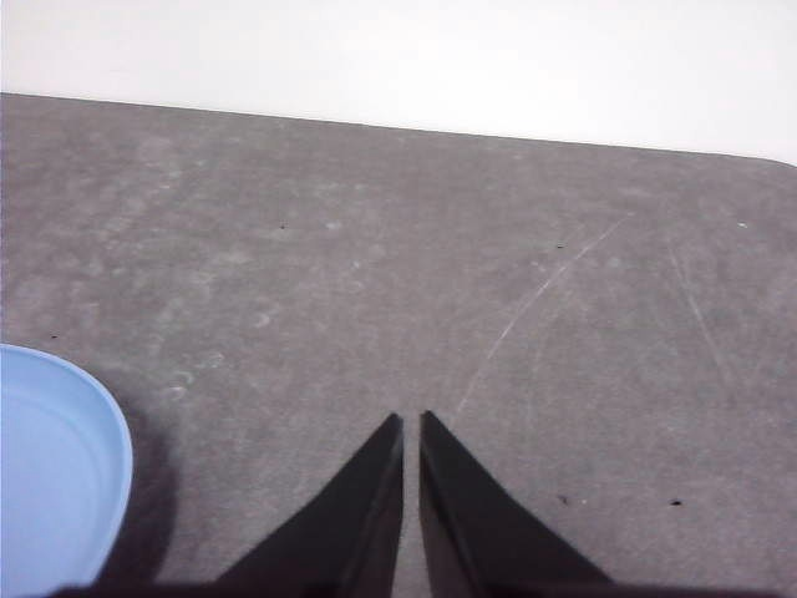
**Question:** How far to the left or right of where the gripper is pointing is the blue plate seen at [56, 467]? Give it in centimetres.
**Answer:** Left 15.0 centimeters.

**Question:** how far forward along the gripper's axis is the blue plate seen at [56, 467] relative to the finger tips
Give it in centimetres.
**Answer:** 9.3 centimeters.

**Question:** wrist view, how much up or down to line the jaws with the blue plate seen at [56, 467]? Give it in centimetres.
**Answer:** Down 8.2 centimeters.

